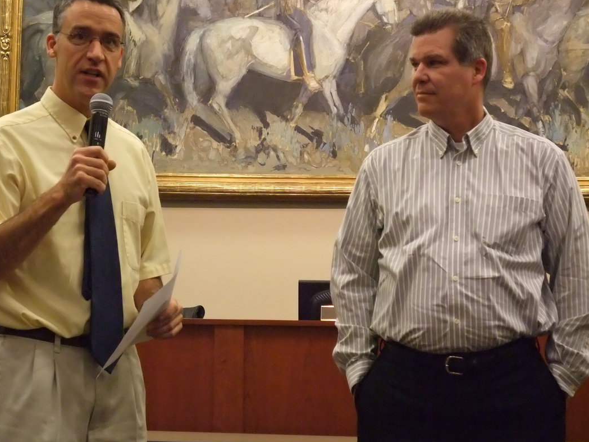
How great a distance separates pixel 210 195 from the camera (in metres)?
4.27

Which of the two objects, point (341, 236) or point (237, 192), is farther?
point (237, 192)

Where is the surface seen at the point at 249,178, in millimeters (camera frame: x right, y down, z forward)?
(-266, -247, 4291)

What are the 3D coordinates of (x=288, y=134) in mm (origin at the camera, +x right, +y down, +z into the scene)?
(-33, -508, 4313)

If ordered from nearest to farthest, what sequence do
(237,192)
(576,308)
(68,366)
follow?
1. (68,366)
2. (576,308)
3. (237,192)

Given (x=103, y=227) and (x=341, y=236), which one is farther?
(x=341, y=236)

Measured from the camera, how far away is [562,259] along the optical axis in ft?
6.29

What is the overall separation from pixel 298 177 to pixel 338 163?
9.6 inches

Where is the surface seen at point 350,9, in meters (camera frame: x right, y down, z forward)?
(0.33, -1.25, 4.34)

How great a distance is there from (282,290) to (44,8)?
7.29 feet

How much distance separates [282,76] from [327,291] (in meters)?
1.46

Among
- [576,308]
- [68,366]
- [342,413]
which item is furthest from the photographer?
[342,413]

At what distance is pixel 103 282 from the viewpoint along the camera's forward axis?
5.44 feet

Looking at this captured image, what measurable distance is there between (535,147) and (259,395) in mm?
1732

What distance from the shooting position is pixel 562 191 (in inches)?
75.6

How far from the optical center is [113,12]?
186 cm

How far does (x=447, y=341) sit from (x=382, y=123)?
2689 millimetres

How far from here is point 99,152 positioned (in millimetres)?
1501

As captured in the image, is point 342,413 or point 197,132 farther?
point 197,132

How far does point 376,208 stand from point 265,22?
2.63 meters

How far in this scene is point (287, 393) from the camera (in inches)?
124

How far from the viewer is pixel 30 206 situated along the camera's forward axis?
1528 mm

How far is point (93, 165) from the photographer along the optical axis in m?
1.48
